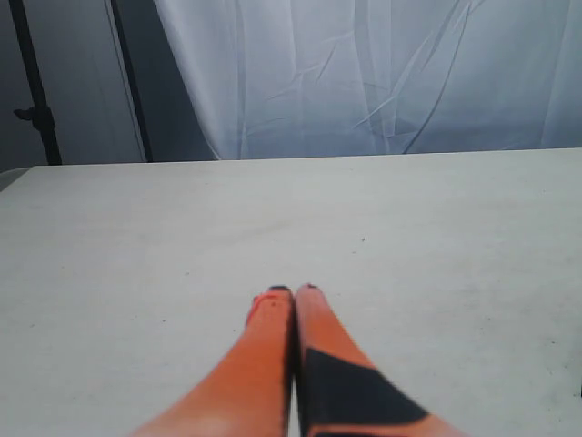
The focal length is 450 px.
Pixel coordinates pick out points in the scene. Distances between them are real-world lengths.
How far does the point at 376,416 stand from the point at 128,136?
1096 mm

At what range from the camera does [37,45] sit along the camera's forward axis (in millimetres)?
940

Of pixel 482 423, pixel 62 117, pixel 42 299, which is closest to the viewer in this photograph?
pixel 482 423

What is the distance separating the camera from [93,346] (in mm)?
367

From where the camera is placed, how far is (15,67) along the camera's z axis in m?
0.861

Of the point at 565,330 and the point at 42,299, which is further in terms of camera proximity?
the point at 42,299

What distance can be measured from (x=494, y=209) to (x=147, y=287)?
39.8cm

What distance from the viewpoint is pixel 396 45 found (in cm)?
69.9

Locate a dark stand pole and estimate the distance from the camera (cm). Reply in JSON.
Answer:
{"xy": [32, 82], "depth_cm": 70.4}

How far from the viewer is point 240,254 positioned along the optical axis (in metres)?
0.471

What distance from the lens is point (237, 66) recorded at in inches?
27.89

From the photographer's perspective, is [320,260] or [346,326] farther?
[320,260]

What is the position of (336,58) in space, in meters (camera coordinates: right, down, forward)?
(0.073, -0.221, 0.711)

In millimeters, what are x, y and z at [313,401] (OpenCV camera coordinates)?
(4, 31, 69)

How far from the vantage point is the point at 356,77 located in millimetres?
725

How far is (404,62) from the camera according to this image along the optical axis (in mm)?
712

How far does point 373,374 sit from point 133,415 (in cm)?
28.8

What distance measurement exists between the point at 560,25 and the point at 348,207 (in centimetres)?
44.6
